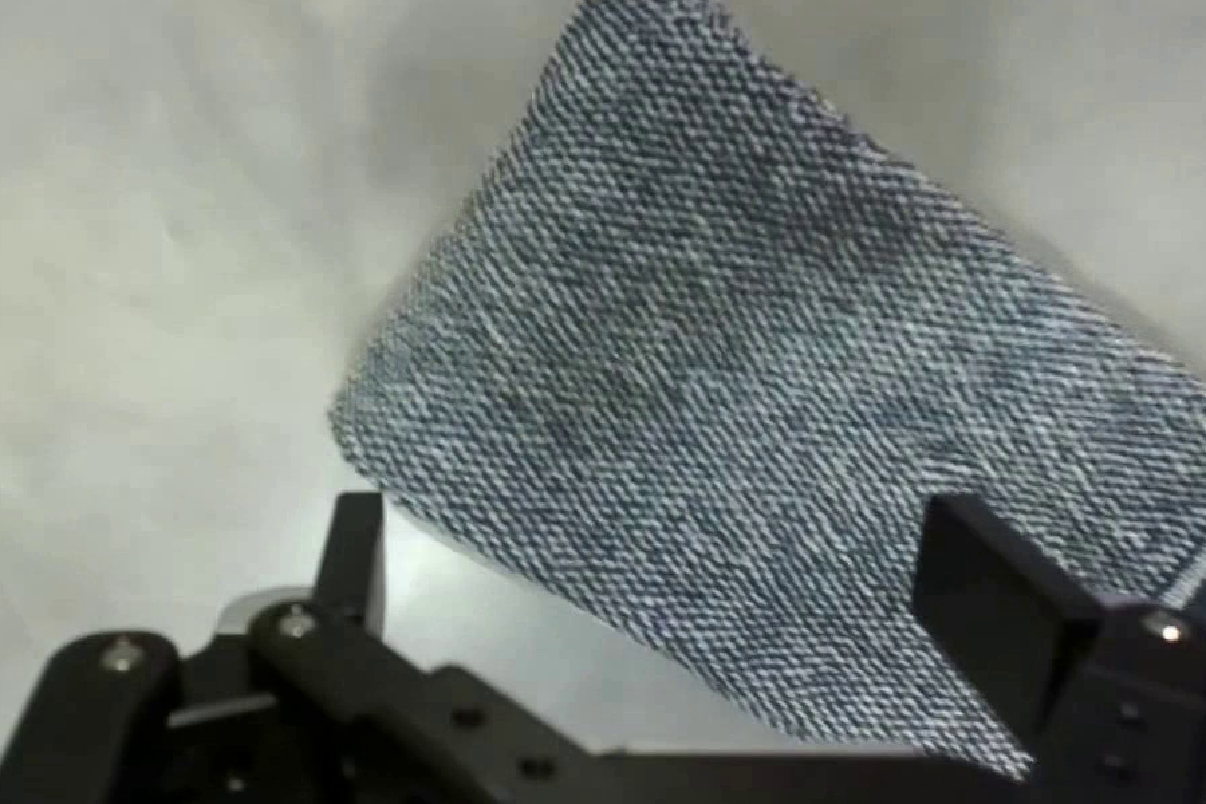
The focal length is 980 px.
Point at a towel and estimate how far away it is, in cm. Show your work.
Location: (720, 347)
Endpoints: (678, 659), (1008, 240)
Apparent size = √((1008 − 678)² + (659 − 240)²) = 533 px
Physical size ≈ 14.9 cm
Depth = focal length × physical size / apparent size = 980 × 14.9 / 533 = 27.4 cm
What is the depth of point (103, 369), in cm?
30.3
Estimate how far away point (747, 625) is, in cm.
28.7
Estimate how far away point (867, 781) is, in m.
0.092
